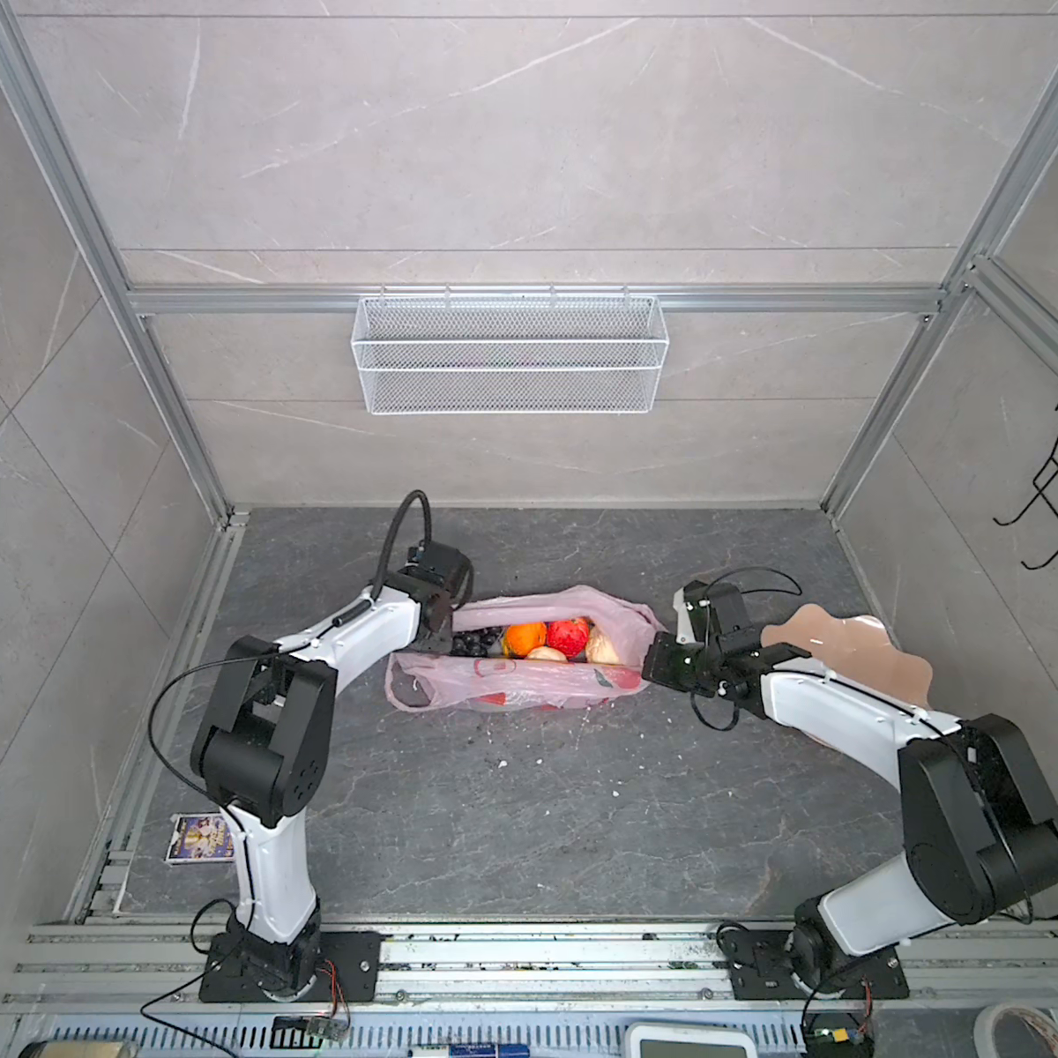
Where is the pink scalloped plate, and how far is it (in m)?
(861, 646), 0.994 m
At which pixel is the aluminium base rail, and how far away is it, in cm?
(428, 972), 76.0 cm
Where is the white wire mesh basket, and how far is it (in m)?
(397, 372), 1.007 m
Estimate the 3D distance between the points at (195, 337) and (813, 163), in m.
0.91
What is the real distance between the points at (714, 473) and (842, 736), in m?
0.73
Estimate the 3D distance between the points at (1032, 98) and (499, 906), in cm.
116.9
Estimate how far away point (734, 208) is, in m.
0.86
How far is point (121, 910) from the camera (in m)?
0.79
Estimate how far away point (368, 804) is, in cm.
87.4
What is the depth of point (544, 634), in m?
1.00
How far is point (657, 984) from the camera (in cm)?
74.2
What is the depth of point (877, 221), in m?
0.87
